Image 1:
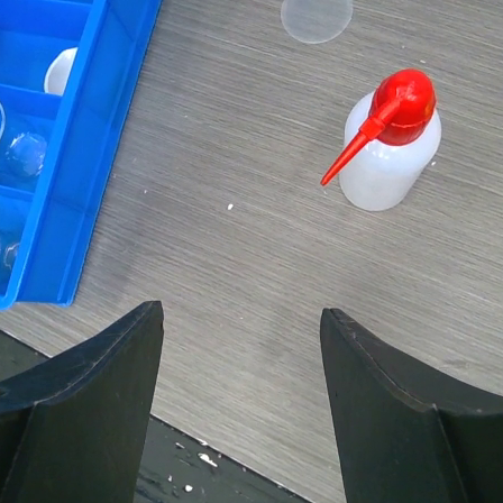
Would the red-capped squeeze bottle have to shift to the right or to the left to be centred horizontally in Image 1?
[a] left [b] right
a
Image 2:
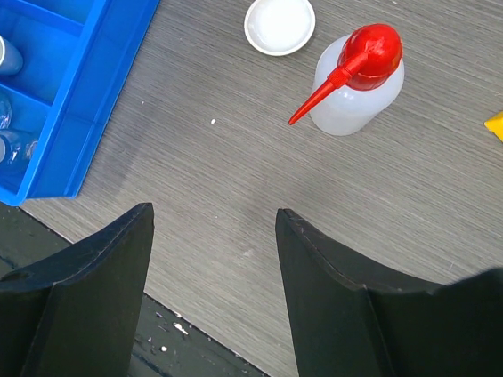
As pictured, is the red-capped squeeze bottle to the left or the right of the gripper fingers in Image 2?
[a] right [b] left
a
